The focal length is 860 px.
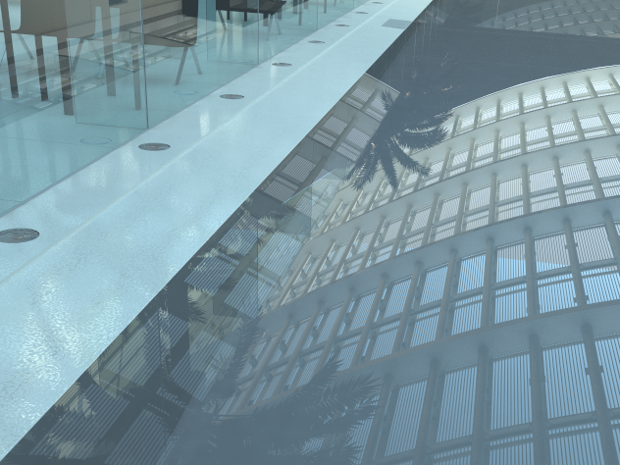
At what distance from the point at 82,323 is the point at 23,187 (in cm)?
141

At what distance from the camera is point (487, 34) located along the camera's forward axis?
12108 mm

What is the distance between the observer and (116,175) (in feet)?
16.3

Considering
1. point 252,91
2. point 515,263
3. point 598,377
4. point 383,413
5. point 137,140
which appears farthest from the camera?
point 252,91

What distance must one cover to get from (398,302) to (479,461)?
115 centimetres

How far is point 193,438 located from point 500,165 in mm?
3670

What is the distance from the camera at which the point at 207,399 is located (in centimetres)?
278

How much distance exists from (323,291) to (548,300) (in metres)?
0.97

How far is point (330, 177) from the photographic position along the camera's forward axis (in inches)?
207

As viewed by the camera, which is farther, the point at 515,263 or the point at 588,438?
the point at 515,263

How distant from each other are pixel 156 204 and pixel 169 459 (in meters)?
2.31

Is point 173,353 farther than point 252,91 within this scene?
No

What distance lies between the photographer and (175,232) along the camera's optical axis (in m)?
4.22

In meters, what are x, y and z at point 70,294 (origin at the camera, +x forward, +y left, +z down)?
(3.49, 0.96, 0.25)

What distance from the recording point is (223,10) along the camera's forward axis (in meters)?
7.37

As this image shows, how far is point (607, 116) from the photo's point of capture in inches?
289

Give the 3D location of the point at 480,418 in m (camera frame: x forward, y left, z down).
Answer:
(2.72, -0.55, 0.60)

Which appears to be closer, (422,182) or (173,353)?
(173,353)

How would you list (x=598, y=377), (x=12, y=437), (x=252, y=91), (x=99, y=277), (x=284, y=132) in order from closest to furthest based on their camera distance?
(x=12, y=437), (x=598, y=377), (x=99, y=277), (x=284, y=132), (x=252, y=91)

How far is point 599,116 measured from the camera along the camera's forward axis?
732 centimetres

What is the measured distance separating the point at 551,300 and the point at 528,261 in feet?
1.49

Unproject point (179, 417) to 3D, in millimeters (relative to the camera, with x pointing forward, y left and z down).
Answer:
(2679, 414, 584)

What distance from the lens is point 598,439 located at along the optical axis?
2.61 m
